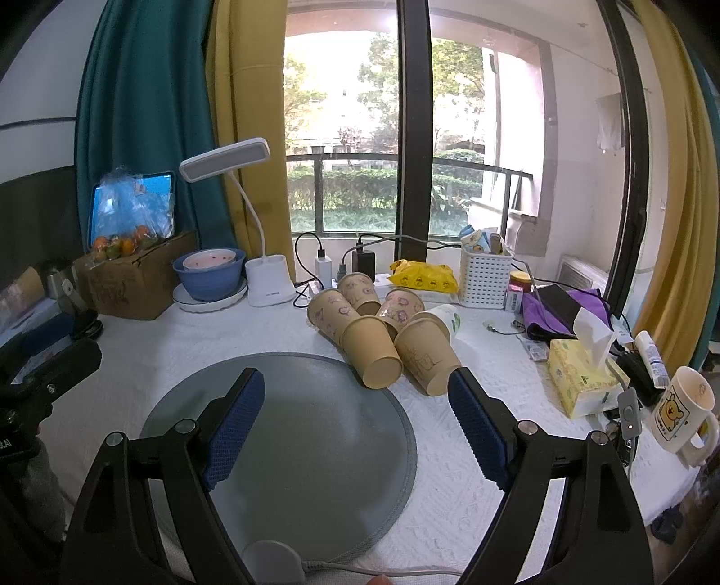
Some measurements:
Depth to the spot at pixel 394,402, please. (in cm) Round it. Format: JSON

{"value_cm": 31}

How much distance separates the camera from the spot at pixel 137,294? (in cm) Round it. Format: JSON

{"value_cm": 42}

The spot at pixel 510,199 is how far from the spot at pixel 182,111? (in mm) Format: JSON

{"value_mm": 2203}

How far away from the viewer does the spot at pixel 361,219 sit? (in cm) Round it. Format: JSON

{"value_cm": 197}

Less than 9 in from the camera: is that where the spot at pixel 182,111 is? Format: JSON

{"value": false}

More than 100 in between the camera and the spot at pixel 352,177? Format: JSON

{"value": false}

